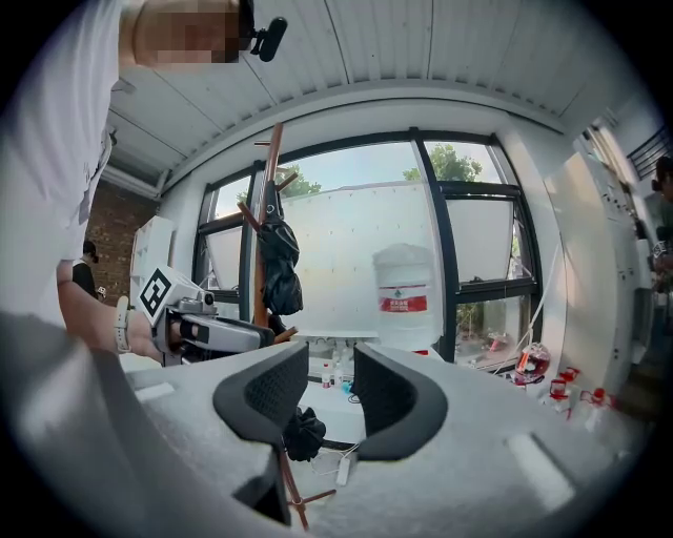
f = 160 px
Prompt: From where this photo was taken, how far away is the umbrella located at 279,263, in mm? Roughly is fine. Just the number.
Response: 319

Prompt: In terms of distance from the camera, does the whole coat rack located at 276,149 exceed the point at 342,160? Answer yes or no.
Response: no

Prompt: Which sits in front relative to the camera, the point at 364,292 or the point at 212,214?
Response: point at 364,292

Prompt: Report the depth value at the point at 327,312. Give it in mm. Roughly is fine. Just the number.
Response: 1211

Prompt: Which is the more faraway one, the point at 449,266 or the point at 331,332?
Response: point at 331,332

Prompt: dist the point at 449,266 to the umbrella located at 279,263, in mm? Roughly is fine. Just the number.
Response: 1123

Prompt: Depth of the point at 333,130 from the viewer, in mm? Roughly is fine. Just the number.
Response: 1199

